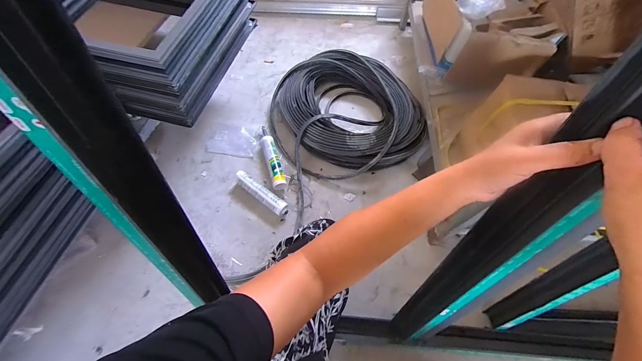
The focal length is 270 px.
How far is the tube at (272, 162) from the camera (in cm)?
103.6
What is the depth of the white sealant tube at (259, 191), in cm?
95.7
